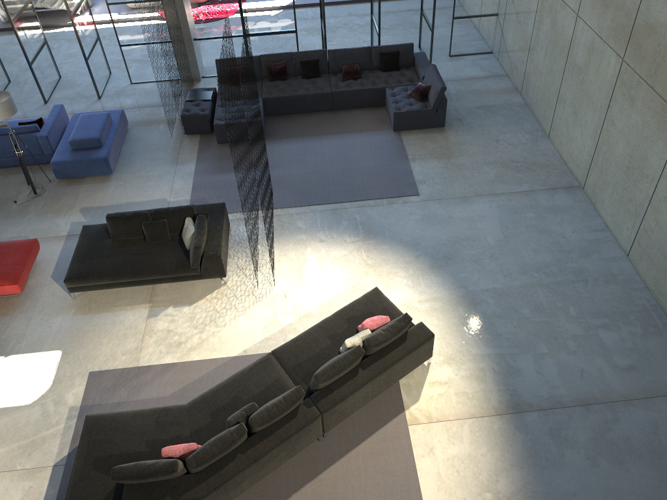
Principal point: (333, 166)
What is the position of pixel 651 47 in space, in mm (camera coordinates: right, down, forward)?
(3818, -1436, 6873)

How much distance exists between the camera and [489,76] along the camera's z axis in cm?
1171

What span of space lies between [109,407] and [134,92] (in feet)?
23.1

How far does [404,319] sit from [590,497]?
7.90ft

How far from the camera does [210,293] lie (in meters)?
7.66

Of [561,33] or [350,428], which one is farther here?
[561,33]

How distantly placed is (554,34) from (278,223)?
5.45 m

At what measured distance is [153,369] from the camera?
6796mm

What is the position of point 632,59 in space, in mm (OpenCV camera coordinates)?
(3805, -1363, 7282)

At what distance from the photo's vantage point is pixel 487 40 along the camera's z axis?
40.3ft

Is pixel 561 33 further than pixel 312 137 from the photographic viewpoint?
No

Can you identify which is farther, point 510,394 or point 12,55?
point 12,55

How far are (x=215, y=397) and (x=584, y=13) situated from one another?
7177mm

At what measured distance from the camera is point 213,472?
5.30m

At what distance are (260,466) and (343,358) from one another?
128cm

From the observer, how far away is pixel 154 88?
11932 mm

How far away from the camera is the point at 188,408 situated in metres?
5.97

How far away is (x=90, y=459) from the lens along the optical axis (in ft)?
18.3

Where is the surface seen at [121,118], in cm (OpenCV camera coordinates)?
(-387, -88, 1043)

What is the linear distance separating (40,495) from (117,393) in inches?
46.3

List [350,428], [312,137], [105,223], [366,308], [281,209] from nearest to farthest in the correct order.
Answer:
[350,428], [366,308], [105,223], [281,209], [312,137]

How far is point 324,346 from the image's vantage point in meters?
6.47

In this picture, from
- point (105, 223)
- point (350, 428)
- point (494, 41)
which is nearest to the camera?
point (350, 428)
